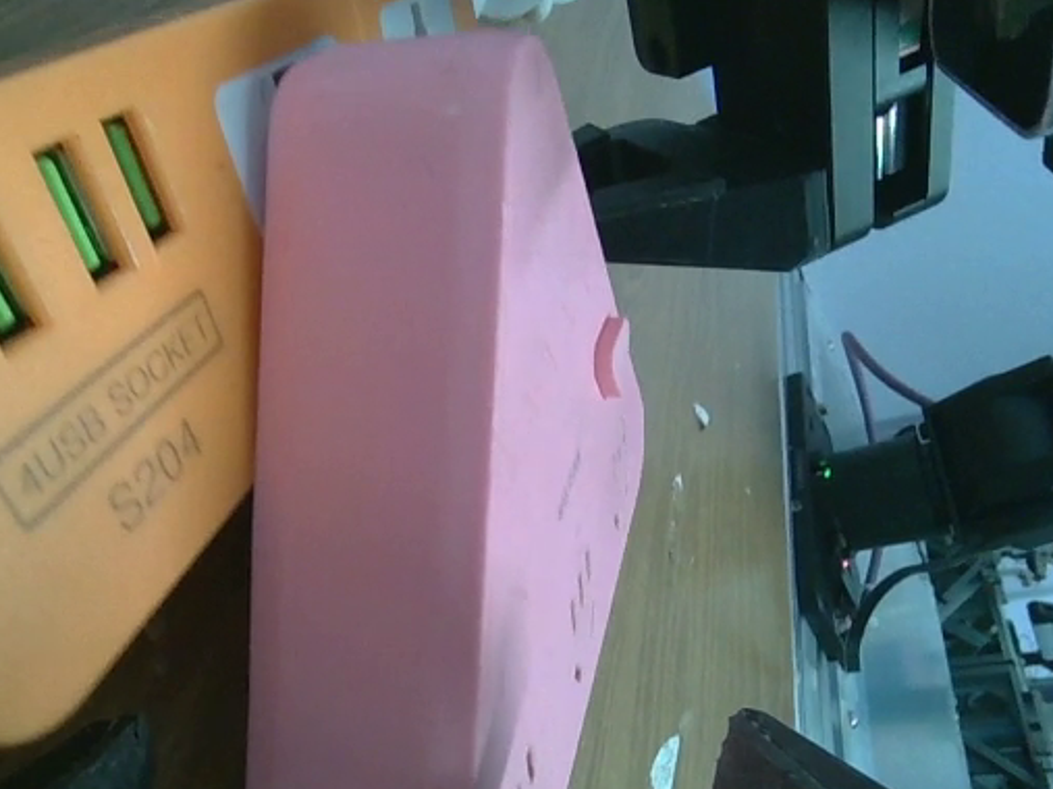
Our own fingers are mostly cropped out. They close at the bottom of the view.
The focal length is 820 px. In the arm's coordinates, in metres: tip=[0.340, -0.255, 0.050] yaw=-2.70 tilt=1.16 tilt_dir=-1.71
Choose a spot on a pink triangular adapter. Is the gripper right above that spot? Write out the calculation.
Pink triangular adapter: pixel (428, 509)
Going straight down, the gripper lands at: (431, 767)
Offset right in the image ≈ -0.016 m
Offset up in the image ≈ 0.024 m
Image right, in the arm's axes = (cos(yaw), sin(yaw)) = (cos(-2.70), sin(-2.70)) = (-0.904, -0.427)
Image up, in the arm's axes = (-sin(yaw), cos(yaw)) = (0.427, -0.904)
Move = offset right · image right + offset up · image up = -0.016 · (-0.904, -0.427) + 0.024 · (0.427, -0.904) = (0.025, -0.015) m
Goal = tip + move = (0.340, -0.255) + (0.025, -0.015) = (0.365, -0.270) m
Distance to move = √(0.025² + (-0.015)²) = 0.029 m
Lined up (within 0.02 m)? 0.029 ≥ 0.02, so no
